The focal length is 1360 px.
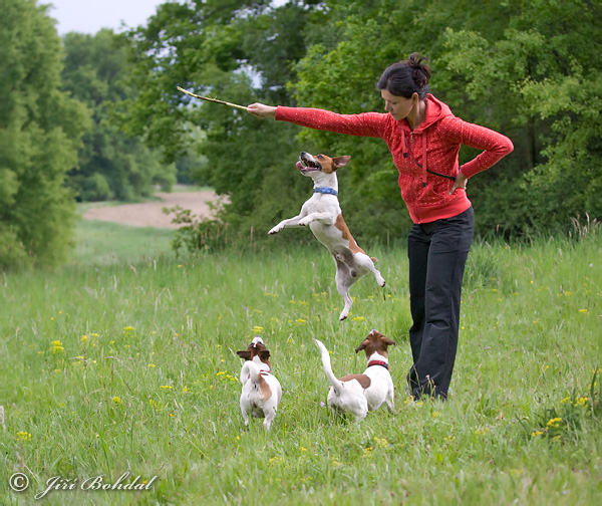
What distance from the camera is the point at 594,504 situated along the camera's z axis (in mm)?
5422

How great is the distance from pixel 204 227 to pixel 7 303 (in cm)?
2398

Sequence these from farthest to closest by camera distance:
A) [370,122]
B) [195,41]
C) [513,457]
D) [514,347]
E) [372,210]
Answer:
1. [195,41]
2. [372,210]
3. [514,347]
4. [370,122]
5. [513,457]

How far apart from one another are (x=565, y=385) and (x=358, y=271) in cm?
160

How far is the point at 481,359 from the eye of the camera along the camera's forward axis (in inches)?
432

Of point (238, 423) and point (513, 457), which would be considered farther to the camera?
point (238, 423)

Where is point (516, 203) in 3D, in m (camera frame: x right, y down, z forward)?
(4.48, -1.03, 28.22)

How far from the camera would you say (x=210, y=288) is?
18469 mm

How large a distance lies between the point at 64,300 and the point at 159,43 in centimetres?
2830

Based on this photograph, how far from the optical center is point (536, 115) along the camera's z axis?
2766 cm

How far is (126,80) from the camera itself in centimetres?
4778

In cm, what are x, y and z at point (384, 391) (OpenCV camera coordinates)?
(53, 87, 858)

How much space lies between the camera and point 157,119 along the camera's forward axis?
1679 inches

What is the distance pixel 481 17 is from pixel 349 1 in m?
4.23

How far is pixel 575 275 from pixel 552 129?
38.5 ft

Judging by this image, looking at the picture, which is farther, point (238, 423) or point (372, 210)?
point (372, 210)

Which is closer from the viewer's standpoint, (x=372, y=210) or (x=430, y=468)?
(x=430, y=468)

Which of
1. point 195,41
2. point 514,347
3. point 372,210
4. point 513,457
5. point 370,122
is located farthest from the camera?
point 195,41

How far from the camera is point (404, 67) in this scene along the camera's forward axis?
7910 mm

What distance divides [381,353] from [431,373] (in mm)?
800

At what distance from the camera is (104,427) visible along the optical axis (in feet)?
32.2

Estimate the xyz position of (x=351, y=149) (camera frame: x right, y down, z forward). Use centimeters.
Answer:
(108, -221, 2880)

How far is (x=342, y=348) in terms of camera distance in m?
12.3
